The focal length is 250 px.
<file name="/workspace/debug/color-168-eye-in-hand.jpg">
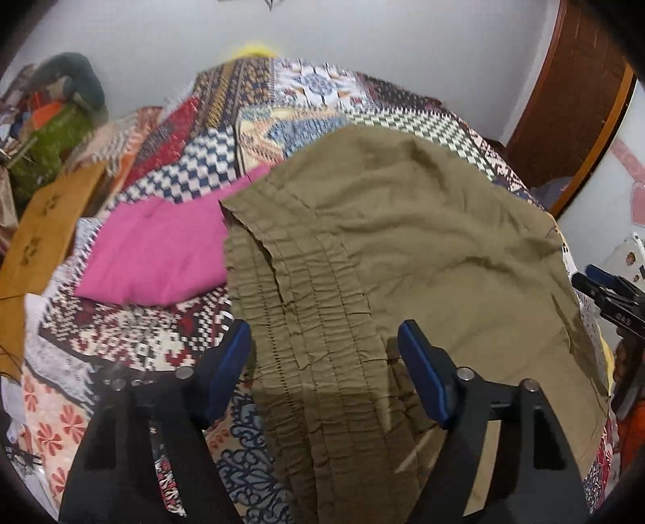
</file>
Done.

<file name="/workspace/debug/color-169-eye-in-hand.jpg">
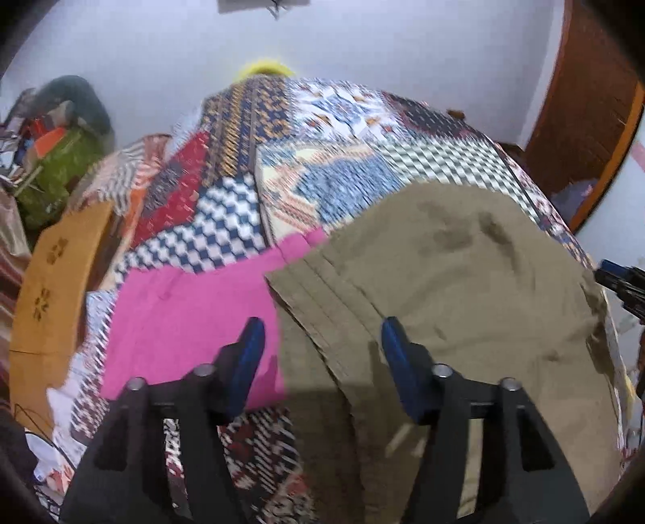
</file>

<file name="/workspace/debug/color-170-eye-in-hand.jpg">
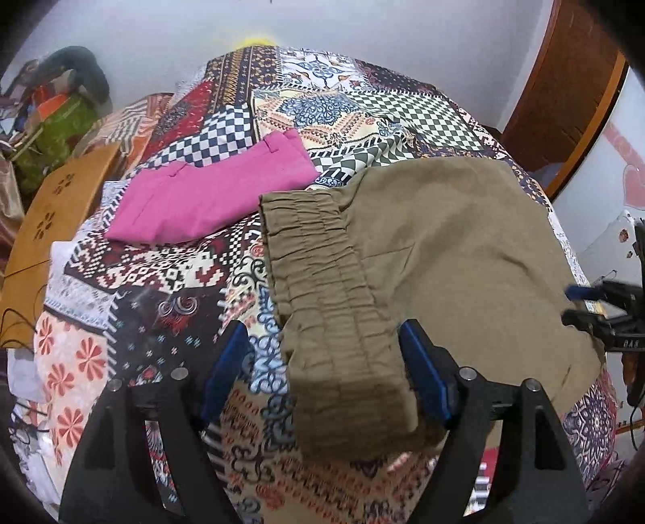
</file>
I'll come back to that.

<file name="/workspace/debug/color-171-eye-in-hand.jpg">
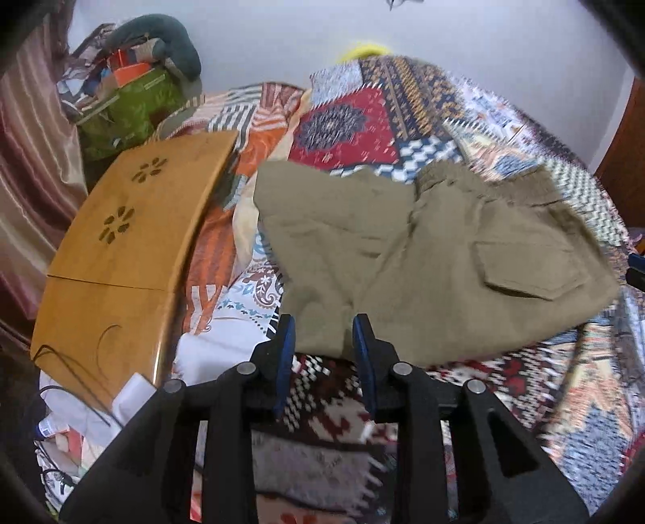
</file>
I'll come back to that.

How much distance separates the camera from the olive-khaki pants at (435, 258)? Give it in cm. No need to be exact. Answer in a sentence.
The camera sees the olive-khaki pants at (435, 258) at a depth of 15 cm.
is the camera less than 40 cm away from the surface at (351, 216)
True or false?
True.
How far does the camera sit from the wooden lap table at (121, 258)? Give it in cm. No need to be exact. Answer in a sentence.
The wooden lap table at (121, 258) lies at roughly 26 cm from the camera.
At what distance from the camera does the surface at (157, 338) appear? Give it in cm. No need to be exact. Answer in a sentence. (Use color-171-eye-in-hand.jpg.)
Looking through the camera, the surface at (157, 338) is about 21 cm away.
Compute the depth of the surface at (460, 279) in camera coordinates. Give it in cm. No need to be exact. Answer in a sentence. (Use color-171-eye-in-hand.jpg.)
Looking through the camera, the surface at (460, 279) is about 14 cm away.
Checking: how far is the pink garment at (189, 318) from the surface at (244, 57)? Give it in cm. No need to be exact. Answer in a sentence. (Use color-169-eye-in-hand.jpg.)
Between the pink garment at (189, 318) and the surface at (244, 57), the distance is 122 cm.
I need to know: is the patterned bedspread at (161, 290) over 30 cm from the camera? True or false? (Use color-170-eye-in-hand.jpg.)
False.
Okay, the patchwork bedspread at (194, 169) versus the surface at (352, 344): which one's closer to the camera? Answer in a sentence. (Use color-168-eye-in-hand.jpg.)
Of the patchwork bedspread at (194, 169) and the surface at (352, 344), the shallower in depth is the surface at (352, 344).
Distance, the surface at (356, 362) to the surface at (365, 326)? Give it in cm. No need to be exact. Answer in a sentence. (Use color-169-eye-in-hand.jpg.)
Going straight from the surface at (356, 362) to the surface at (365, 326) covers 3 cm.
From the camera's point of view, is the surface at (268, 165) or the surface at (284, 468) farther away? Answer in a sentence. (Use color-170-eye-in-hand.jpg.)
Out of the surface at (284, 468) and the surface at (268, 165), the one further from the camera is the surface at (268, 165).
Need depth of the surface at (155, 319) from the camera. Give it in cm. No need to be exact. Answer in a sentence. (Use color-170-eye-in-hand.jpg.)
The camera is separated from the surface at (155, 319) by 18 cm.
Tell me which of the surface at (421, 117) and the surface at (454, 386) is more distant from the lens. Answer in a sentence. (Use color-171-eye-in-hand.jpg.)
Out of the surface at (421, 117) and the surface at (454, 386), the one further from the camera is the surface at (421, 117).
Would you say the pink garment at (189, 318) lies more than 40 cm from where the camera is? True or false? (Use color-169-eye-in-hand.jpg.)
False.
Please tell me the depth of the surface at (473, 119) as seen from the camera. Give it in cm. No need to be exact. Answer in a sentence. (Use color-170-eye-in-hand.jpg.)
The surface at (473, 119) is at a depth of 41 cm.
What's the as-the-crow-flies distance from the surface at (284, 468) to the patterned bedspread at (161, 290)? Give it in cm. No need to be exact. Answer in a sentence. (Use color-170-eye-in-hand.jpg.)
The real-world distance between the surface at (284, 468) and the patterned bedspread at (161, 290) is approximately 17 cm.
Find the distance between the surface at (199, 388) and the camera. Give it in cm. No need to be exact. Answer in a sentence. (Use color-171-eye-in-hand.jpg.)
Looking through the camera, the surface at (199, 388) is about 7 cm away.
